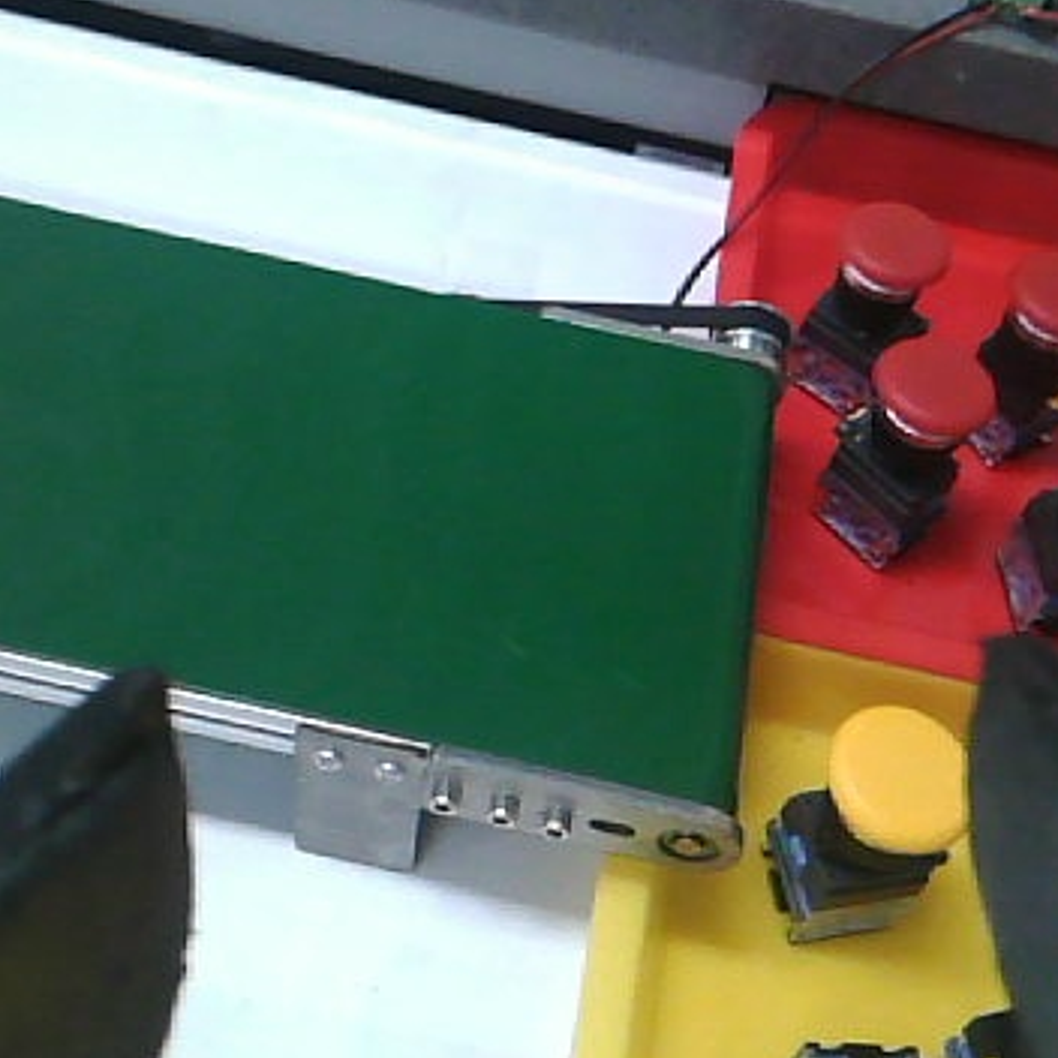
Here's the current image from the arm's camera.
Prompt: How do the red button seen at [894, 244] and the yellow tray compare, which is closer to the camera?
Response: It's the yellow tray.

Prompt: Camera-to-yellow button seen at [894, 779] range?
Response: 36.5 centimeters, roughly.

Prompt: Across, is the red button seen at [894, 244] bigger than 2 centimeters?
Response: Yes

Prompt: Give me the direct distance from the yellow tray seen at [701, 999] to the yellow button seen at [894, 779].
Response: Best guess: 8.9 centimeters.

